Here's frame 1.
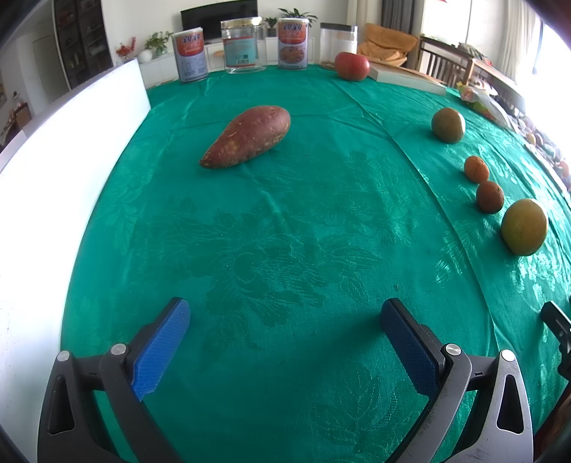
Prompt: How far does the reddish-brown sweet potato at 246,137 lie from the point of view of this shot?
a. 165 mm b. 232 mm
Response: a

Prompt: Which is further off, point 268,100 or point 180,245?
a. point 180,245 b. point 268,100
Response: b

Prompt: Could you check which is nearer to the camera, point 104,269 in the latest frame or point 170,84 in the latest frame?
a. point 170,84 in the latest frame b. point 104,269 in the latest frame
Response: b

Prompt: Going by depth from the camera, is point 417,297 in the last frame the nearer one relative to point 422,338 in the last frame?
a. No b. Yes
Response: a

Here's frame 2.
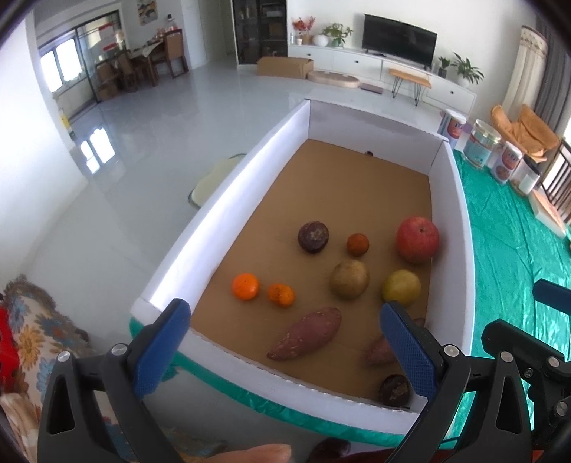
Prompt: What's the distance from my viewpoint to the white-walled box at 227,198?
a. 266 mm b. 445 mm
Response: a

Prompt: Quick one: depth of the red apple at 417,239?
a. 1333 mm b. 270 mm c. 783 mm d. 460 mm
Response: b

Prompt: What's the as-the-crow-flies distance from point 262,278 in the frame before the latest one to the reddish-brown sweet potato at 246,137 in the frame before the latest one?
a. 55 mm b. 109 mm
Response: b

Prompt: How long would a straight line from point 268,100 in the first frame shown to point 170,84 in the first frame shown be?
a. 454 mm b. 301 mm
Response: b

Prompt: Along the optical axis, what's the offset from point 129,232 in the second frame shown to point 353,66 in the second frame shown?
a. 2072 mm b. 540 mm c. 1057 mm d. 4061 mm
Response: c

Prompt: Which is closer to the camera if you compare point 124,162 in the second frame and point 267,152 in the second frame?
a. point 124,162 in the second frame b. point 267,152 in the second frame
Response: b

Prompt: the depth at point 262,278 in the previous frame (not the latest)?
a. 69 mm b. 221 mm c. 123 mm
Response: c

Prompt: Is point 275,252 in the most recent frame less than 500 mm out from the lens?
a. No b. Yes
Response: b

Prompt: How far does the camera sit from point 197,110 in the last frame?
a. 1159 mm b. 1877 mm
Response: b

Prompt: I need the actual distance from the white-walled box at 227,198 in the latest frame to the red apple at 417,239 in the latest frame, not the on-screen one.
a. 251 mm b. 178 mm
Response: a

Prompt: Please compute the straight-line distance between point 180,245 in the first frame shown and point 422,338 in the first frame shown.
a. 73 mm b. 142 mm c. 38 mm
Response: b

